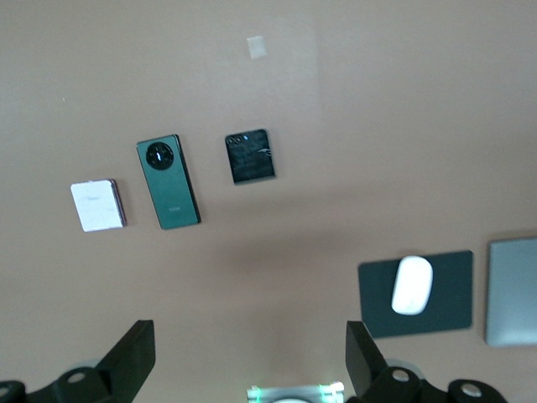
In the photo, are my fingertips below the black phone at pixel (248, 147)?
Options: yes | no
yes
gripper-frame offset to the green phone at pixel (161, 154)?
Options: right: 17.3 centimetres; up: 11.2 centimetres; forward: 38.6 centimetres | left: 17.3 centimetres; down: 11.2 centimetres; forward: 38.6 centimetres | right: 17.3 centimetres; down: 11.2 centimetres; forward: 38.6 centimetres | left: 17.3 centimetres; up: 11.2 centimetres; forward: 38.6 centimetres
left: 17.3 centimetres; up: 11.2 centimetres; forward: 38.6 centimetres
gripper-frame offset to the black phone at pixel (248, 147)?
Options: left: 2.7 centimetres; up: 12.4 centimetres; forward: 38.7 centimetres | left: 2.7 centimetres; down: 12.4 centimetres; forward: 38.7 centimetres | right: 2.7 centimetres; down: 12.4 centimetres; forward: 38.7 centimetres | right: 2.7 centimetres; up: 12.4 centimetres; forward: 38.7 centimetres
left: 2.7 centimetres; up: 12.4 centimetres; forward: 38.7 centimetres
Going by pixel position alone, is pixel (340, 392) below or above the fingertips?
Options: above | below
below
